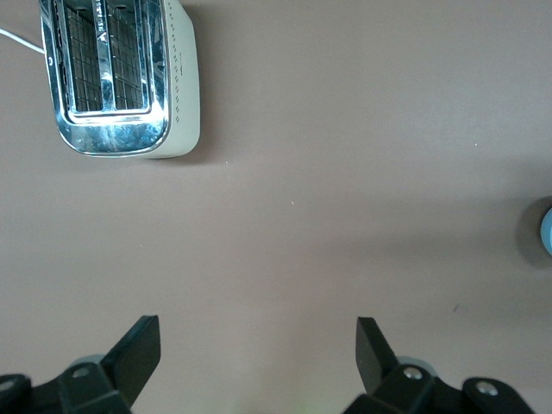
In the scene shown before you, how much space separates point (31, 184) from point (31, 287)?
7.95 inches

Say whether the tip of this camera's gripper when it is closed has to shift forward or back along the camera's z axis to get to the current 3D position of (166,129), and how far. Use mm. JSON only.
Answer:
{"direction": "forward", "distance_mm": 264}

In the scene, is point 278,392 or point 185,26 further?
point 278,392

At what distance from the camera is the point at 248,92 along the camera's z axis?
0.59 metres

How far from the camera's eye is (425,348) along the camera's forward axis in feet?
2.12

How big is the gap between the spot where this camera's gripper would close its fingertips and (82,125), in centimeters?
39.5

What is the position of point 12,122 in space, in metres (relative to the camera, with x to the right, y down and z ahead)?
(-0.483, -0.159, 0.601)

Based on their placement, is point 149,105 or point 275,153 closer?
point 149,105

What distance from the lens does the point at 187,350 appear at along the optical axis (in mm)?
656

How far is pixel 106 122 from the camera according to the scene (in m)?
0.42

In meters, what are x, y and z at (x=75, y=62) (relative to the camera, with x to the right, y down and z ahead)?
(-0.265, -0.194, 0.433)

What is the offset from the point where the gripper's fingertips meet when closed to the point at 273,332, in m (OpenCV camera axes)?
(0.001, 0.174, 0.482)

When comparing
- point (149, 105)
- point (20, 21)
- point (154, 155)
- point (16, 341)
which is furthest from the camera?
point (16, 341)

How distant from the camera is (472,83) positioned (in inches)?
22.71

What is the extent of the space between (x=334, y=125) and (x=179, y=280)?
0.41m

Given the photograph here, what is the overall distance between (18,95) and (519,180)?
35.98 inches

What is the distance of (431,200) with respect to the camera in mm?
606

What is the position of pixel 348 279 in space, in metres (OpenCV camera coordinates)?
(0.131, 0.130, 0.630)

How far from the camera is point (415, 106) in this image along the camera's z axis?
0.58m

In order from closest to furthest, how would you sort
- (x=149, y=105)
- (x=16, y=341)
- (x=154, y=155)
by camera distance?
(x=149, y=105) < (x=154, y=155) < (x=16, y=341)

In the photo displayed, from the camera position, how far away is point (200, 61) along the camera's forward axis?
22.85 inches

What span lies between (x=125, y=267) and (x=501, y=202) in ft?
2.33

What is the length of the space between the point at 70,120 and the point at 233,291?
387 mm

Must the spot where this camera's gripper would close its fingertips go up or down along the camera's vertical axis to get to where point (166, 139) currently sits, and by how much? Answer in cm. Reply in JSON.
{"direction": "up", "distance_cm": 15.6}

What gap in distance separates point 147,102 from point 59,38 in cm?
13.7

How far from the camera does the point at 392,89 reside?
1.906ft

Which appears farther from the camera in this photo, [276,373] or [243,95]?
[276,373]
